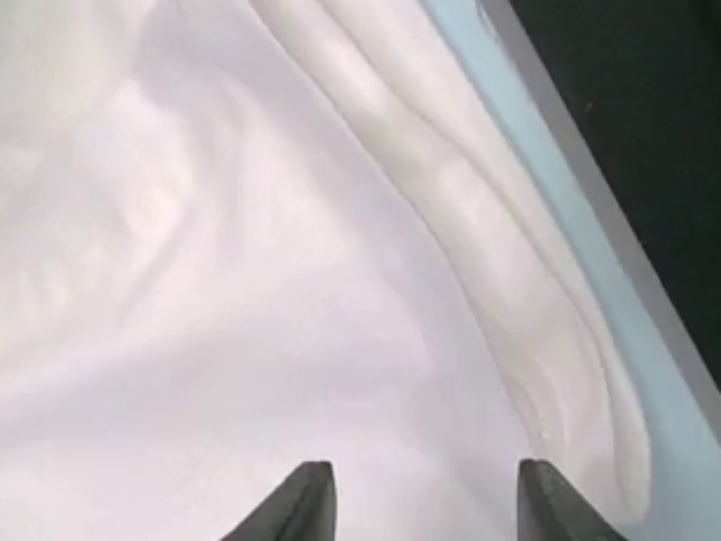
(1) From the camera's point of view, which is nearer: pixel (431, 500) or pixel (607, 256)?
Solution: pixel (607, 256)
(2) Distance, pixel (431, 500) to pixel (424, 118)?
Solution: 8.0cm
(3) If I drew a straight line from pixel (694, 443) to pixel (607, 256), how long would it be?
Solution: 3.9cm
(4) How far does pixel (694, 443) lie from the point of view of this shot?
Solution: 16.6cm
(5) How far off is pixel (230, 361) from whoever took this picture?
Solution: 21.2cm
(6) Can you tell if pixel (424, 118) is closer to the camera than pixel (244, 511)? True or false?
Solution: true
(7) Camera-to-pixel (85, 87) range?
Solution: 21.5cm
(8) How long would a straight line from pixel (230, 361) to pixel (85, 87) be?
Solution: 6.9cm
